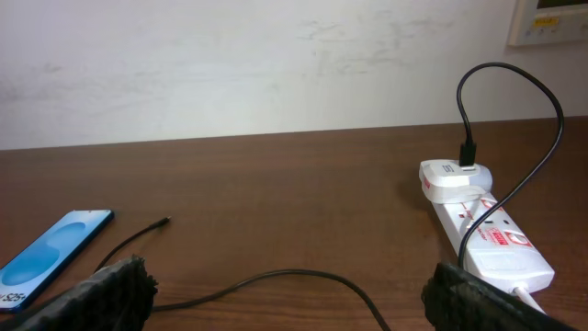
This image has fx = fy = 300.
**Question:** Measure the sideways offset of the phone from the jaws. Give it in cm.
**Answer:** Left: 29.8 centimeters

